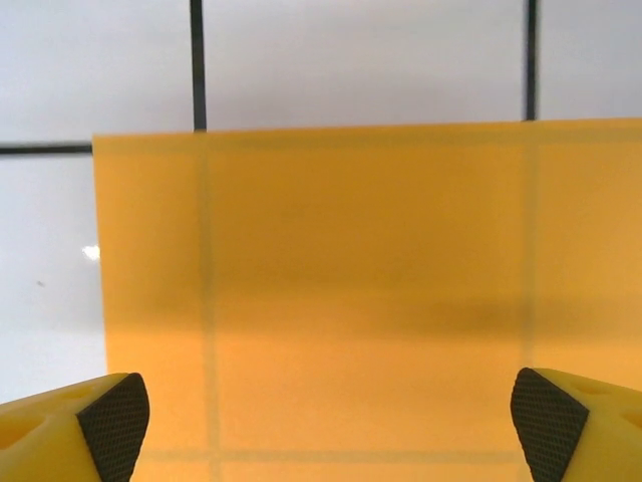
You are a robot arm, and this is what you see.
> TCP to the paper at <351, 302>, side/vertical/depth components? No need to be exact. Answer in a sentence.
To land the fingertips on the paper at <351, 302>, translate the gripper 7 millimeters to the right, 1 millimeter up and 35 millimeters forward.
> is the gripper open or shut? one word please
open
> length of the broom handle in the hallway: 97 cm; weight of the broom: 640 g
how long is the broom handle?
97 cm
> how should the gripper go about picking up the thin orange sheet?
lift it gently by an edge or corner so it doesn't crease or tear.
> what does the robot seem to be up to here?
it seems to be hovering over a flat orange sheet, maybe about to pick it up, though that's not certain.
